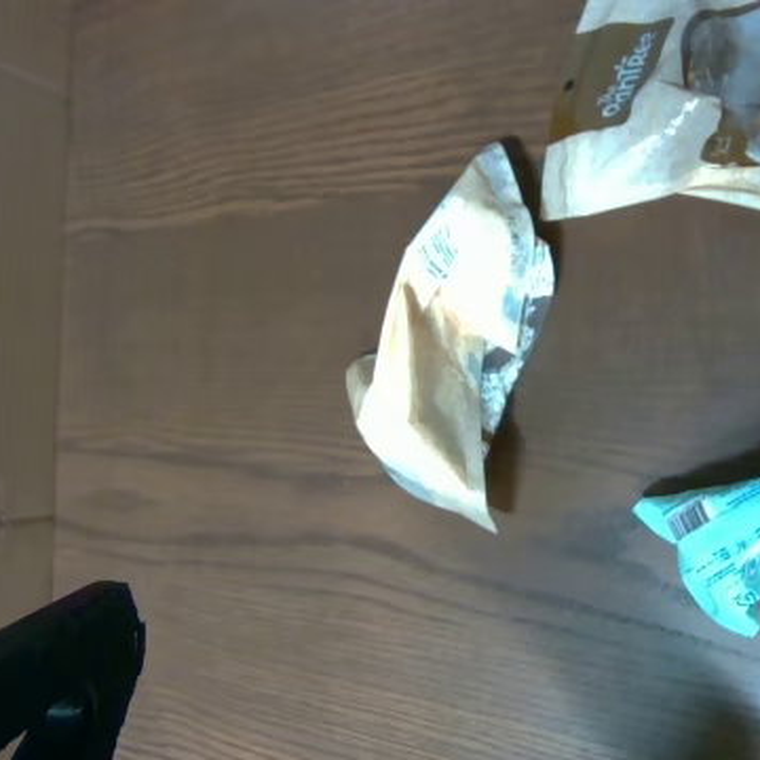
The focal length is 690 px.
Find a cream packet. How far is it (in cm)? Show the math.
Position in the image: (469, 298)
Edge pixels: (388, 311), (531, 346)
Span in pixels = sqrt((531 - 388)^2 + (346 - 311)^2) = 147 px
True span: about 8.7 cm
Depth = focal length * true span / span in pixels = 690 * 8.7 / 147 = 40.8 cm
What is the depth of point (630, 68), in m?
0.358
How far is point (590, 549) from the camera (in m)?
0.387
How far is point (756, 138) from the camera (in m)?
0.335
